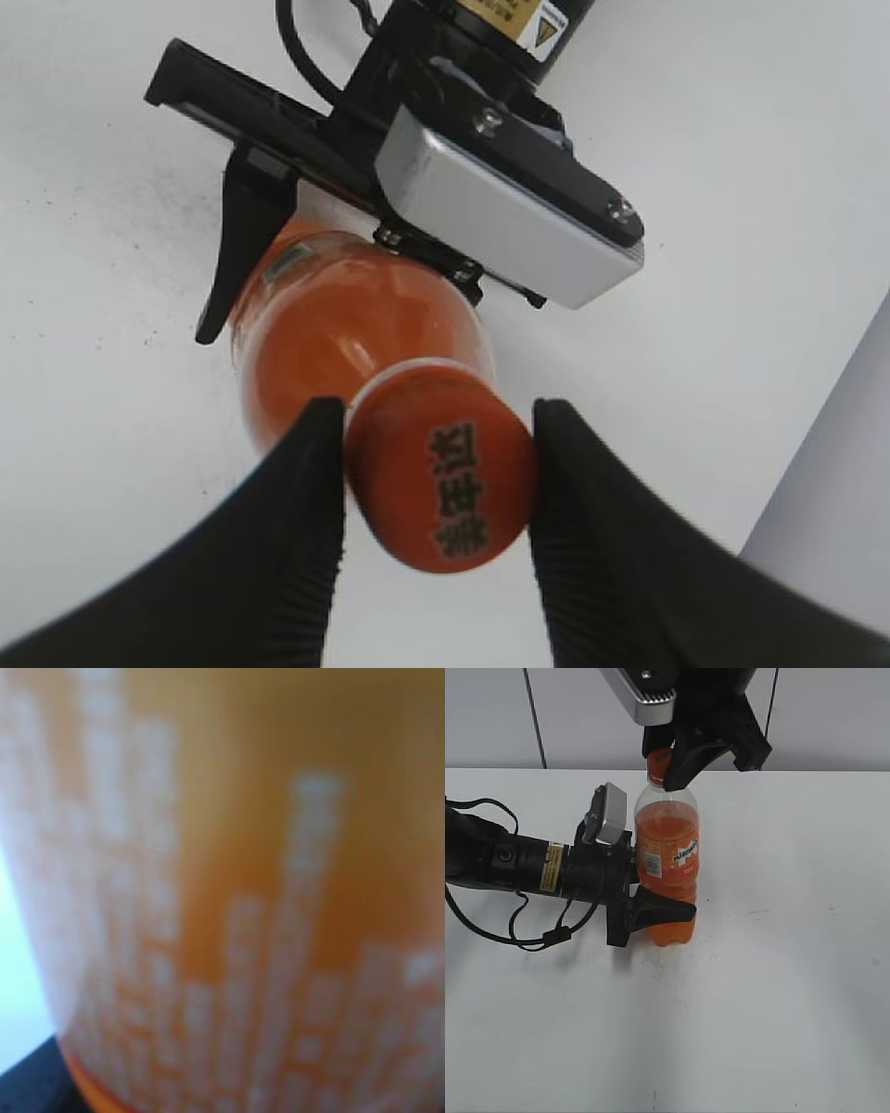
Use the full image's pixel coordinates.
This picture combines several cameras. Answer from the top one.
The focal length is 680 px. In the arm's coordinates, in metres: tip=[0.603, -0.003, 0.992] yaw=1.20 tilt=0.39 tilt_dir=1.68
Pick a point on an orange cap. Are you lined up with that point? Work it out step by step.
Orange cap: pixel (443, 480)
Where the gripper would land: (441, 451)
Error right in the picture ~ -0.006 m
Error up in the picture ~ 0.004 m
Picture right, in the arm's axes = (cos(yaw), sin(yaw)) = (cos(1.20), sin(1.20)) = (0.362, 0.932)
Picture up, in the arm's axes = (-sin(yaw), cos(yaw)) = (-0.932, 0.362)
Move = error right * picture right + error up * picture up = -0.006 * (0.362, 0.932) + 0.004 * (-0.932, 0.362) = (-0.006, -0.004) m
New position = tip + move = (0.603, -0.003) + (-0.006, -0.004) = (0.597, -0.007) m
Distance to move = sqrt((-0.006)**2 + (-0.004)**2) = 0.007 m
Lined up (within 0.02 m)? 0.007 < 0.02, so yes
